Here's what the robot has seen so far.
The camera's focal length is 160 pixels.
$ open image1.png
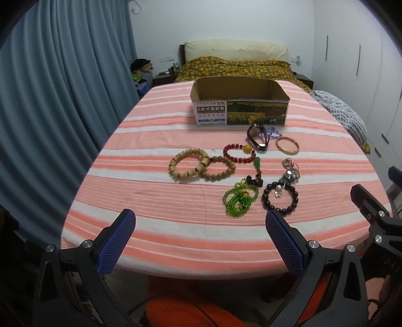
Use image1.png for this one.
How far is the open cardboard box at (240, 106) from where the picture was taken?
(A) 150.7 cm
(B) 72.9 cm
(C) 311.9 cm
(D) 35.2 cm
(D) 35.2 cm
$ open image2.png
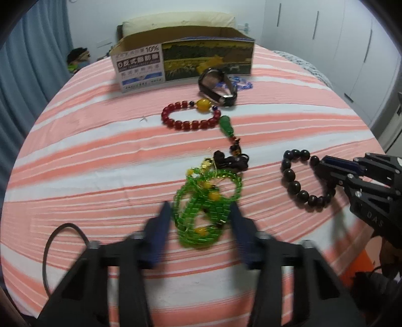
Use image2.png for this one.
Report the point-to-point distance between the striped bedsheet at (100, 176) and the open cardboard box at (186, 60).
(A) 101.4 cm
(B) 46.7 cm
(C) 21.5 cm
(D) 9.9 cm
(C) 21.5 cm
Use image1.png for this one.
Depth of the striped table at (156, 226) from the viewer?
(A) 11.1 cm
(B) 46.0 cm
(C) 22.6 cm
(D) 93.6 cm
(C) 22.6 cm
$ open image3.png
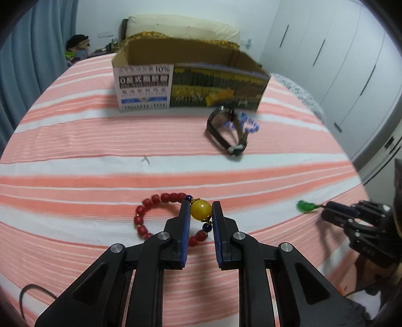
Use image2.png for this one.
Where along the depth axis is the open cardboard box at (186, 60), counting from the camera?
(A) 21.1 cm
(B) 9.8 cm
(A) 21.1 cm
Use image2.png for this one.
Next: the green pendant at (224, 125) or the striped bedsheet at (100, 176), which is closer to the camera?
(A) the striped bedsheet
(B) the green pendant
(A) the striped bedsheet
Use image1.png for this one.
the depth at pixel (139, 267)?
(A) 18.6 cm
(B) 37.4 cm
(A) 18.6 cm
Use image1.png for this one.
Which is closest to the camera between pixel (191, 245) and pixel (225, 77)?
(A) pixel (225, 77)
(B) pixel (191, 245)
(B) pixel (191, 245)
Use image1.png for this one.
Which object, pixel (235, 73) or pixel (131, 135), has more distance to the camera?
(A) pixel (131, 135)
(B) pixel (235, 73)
(B) pixel (235, 73)
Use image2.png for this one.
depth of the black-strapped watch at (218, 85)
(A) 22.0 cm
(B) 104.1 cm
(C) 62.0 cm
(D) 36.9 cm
(A) 22.0 cm
